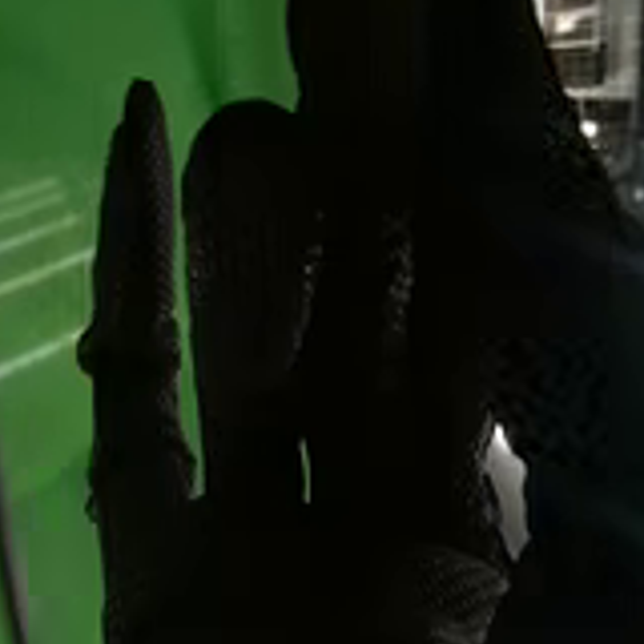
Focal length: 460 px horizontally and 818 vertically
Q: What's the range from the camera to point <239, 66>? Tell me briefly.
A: It's about 1260 mm away.
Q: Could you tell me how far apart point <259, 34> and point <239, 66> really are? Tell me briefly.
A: Just about 80 mm.
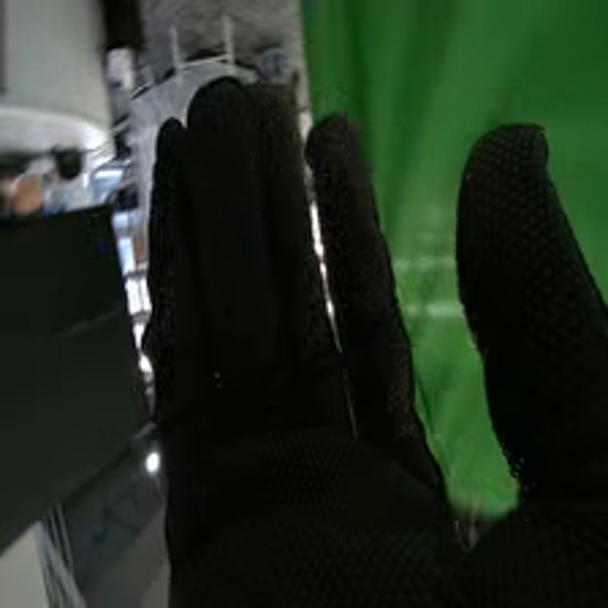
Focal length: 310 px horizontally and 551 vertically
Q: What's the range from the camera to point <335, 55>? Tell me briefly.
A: It's about 1348 mm away.
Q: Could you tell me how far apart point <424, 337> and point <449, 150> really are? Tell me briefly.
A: Just about 431 mm.
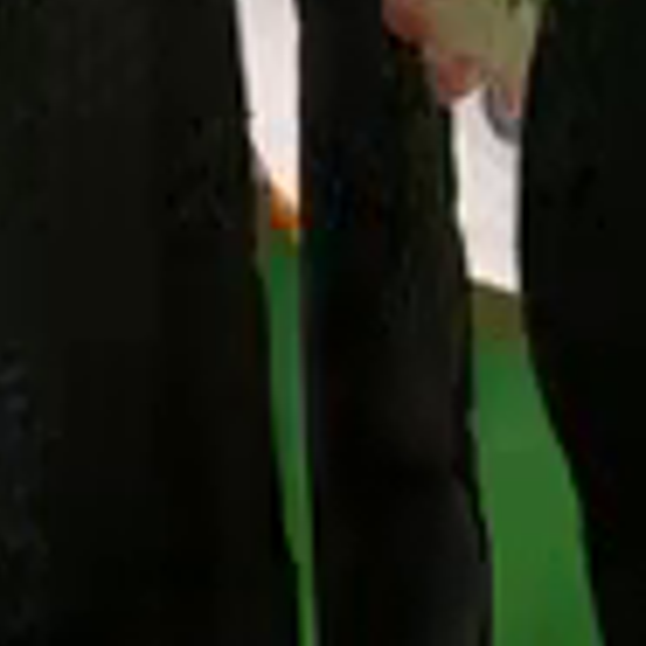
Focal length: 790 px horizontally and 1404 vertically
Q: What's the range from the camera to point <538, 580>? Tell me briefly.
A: It's about 1080 mm away.
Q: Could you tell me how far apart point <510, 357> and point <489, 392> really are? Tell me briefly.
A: Just about 37 mm.
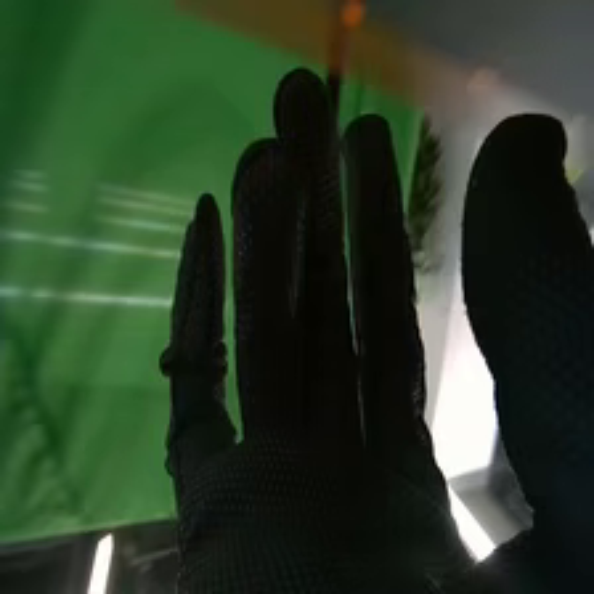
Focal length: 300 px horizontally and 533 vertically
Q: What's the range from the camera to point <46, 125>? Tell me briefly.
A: It's about 925 mm away.
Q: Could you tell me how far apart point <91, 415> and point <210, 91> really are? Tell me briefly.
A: Just about 816 mm.
